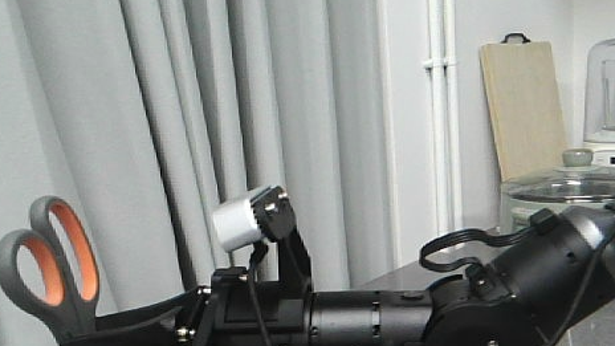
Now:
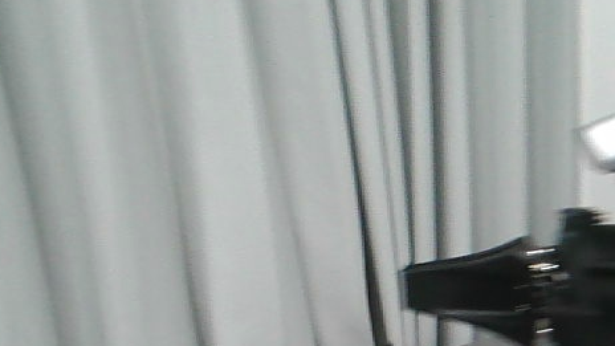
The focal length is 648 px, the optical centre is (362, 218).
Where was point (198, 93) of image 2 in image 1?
out of view
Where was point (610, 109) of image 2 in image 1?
[410, 76]
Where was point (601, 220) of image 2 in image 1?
moved
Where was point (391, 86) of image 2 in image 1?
[187, 67]
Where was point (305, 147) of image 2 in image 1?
[96, 138]
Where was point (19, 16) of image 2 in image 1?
out of view
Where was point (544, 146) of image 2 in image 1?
[351, 117]
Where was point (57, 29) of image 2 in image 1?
out of view
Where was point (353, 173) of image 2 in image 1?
[155, 160]
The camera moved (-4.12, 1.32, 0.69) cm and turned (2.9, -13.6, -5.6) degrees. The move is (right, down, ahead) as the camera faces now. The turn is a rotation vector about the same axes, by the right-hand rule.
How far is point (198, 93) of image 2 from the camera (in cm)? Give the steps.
In image 1: out of view, so can't triangulate
Depth by eye ≈ 68.1 cm
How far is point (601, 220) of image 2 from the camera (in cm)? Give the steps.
In image 1: it moved, so can't triangulate
Depth by eye ≈ 31.6 cm
